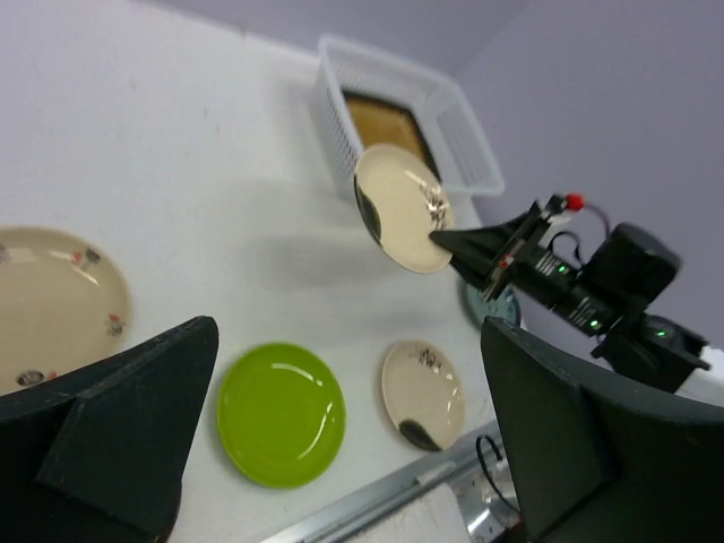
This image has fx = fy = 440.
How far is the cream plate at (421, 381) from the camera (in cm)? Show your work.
Real size: about 14.8 cm
Opposite edges: (413, 341), (432, 450)
Size in pixels = sqrt((432 - 413)^2 + (450 - 341)^2) = 111 px
Depth = focal length * real size / size in pixels = 440 * 14.8 / 111 = 58.7 cm
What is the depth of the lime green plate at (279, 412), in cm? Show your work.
Real size: about 14.6 cm
Opposite edges: (281, 344), (281, 487)
Size in pixels = 487 - 344 = 143 px
Depth = focal length * real size / size in pixels = 440 * 14.6 / 143 = 44.9 cm
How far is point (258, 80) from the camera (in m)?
0.67
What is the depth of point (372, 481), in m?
0.51
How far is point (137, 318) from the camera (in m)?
0.43
